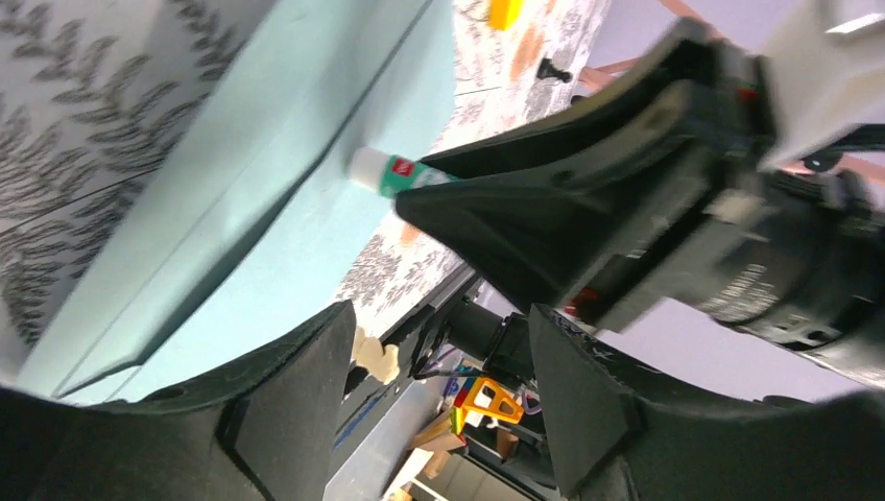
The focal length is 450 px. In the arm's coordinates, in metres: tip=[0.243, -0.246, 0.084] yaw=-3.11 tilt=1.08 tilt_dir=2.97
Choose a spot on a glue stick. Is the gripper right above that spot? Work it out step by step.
Glue stick: pixel (385, 172)
Spot straight below the gripper: (261, 221)
Gap right in the picture: about 0.049 m
Gap up in the picture: about -0.010 m (measured parallel to the ground, though from here the point appears above the landing spot)
Picture right, in the arm's axes = (cos(yaw), sin(yaw)) = (cos(-3.11), sin(-3.11)) = (-1.000, -0.032)
Picture up, in the arm's axes = (-sin(yaw), cos(yaw)) = (0.032, -1.000)
Move = gap right * picture right + gap up * picture up = 0.049 * (-1.000, -0.032) + (-0.010) * (0.032, -1.000) = (-0.049, 0.008) m
Goal = tip + move = (0.243, -0.246) + (-0.049, 0.008) = (0.194, -0.238) m
Length of the move = sqrt((-0.049)^2 + 0.008^2) = 0.050 m
Lined up (within 0.02 m)? 0.050 >= 0.02, so no
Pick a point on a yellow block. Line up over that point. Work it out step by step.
Yellow block: pixel (499, 23)
Spot straight below the gripper: (261, 221)
Gap right in the picture: about 0.191 m
Gap up in the picture: about -0.026 m (measured parallel to the ground, though from here the point appears above the landing spot)
Picture right, in the arm's axes = (cos(yaw), sin(yaw)) = (cos(-3.11), sin(-3.11)) = (-1.000, -0.032)
Picture up, in the arm's axes = (-sin(yaw), cos(yaw)) = (0.032, -1.000)
Move = gap right * picture right + gap up * picture up = 0.191 * (-1.000, -0.032) + (-0.026) * (0.032, -1.000) = (-0.192, 0.020) m
Goal = tip + move = (0.243, -0.246) + (-0.192, 0.020) = (0.051, -0.226) m
Length of the move = sqrt((-0.192)^2 + 0.020^2) = 0.193 m
Lined up already (within 0.02 m)? 0.193 >= 0.02, so no
